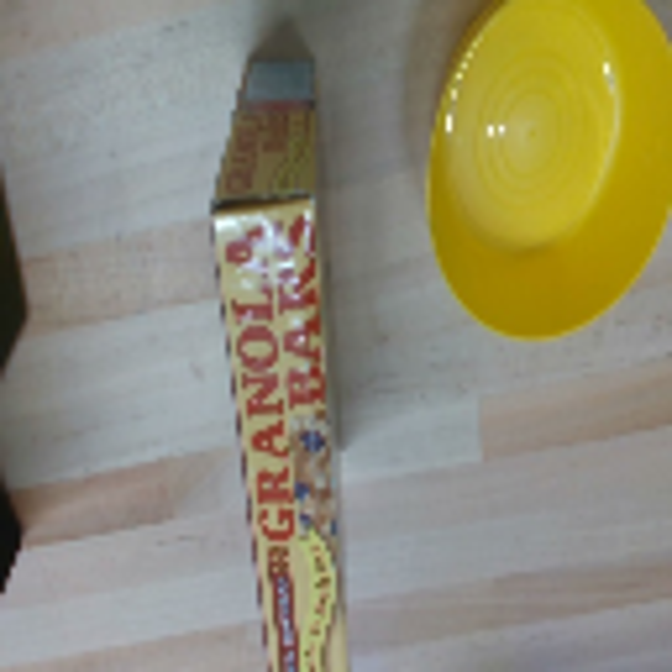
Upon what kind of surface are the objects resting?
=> A light wooden surface
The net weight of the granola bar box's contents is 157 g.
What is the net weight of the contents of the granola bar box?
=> 157 g
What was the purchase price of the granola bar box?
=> The purchase price cannot be determined from the photo.
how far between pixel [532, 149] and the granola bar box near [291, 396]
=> 7.1 inches.
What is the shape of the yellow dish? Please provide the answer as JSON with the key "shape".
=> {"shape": "round"}
